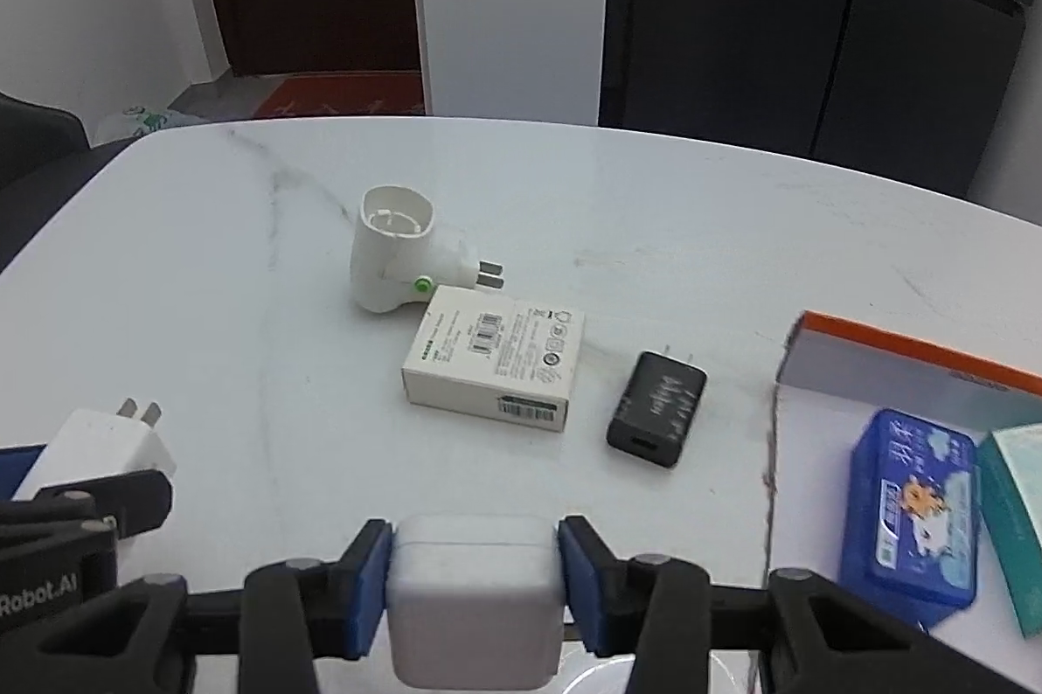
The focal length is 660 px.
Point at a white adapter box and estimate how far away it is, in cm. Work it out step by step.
Pixel: (489, 353)
Edge pixels: (414, 340), (574, 371)
Size in pixels = √((574 − 414)² + (371 − 340)²) = 163 px
Physical size ≈ 7.4 cm
Distance = focal length × physical size ÷ size in pixels = 660 × 7.4 ÷ 163 = 30.0 cm
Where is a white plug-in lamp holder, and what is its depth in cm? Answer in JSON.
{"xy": [406, 254], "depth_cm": 31.0}
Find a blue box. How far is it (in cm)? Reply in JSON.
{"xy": [912, 496], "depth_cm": 22.4}
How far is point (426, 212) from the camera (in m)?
0.33
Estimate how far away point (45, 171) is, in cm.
102.9
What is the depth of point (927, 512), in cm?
21.8
